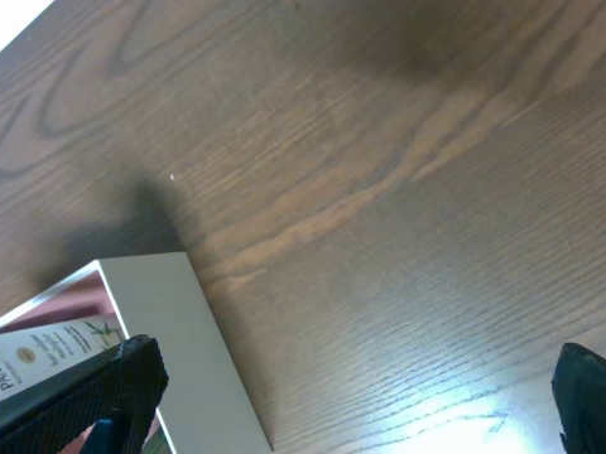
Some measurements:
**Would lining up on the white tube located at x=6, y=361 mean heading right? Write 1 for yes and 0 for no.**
0

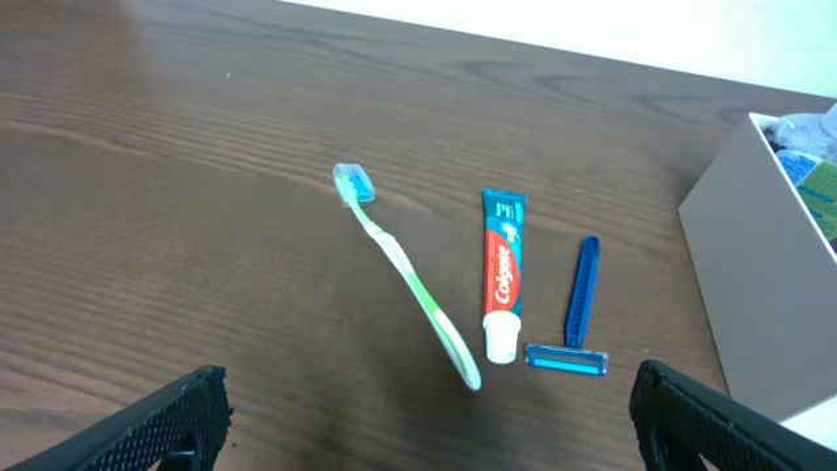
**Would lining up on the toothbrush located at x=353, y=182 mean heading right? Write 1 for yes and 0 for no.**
0

